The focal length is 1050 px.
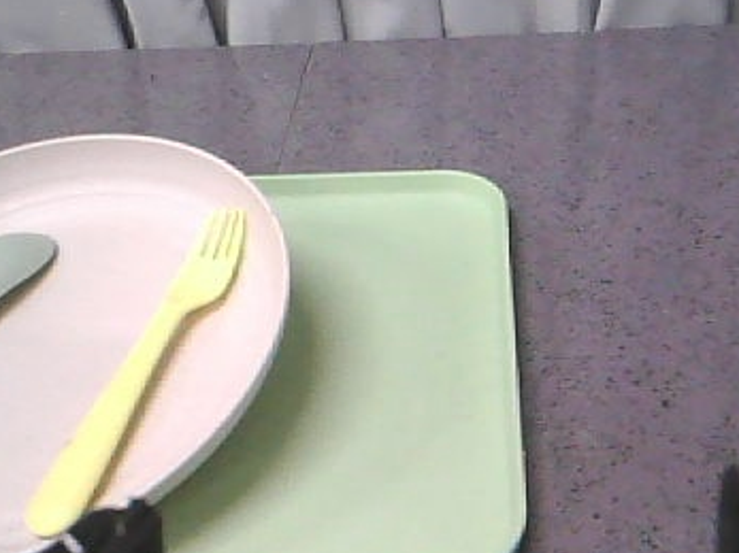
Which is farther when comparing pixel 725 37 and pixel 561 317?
pixel 725 37

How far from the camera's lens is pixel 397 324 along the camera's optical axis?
0.467m

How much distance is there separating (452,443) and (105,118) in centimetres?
36.2

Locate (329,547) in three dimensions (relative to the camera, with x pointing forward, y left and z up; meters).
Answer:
(0.370, 0.014, -0.096)

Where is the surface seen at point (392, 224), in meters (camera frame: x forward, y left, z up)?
(0.532, -0.012, 0.026)

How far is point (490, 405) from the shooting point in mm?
420

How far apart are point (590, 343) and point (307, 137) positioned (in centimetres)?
24.4

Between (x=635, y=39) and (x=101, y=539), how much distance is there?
65.1 centimetres

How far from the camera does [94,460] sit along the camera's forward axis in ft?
1.346

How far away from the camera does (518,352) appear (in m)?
0.449

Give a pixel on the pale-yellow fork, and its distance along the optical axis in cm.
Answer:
(143, 379), 44.5 cm

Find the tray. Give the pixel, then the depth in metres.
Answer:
[399, 400], 0.427 metres

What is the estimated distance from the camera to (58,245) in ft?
1.689

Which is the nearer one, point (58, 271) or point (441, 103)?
point (58, 271)

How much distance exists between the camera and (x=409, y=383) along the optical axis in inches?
17.11

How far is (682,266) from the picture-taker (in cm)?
48.8

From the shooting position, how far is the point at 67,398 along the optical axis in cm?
44.1

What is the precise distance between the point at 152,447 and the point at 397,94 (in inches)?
12.54
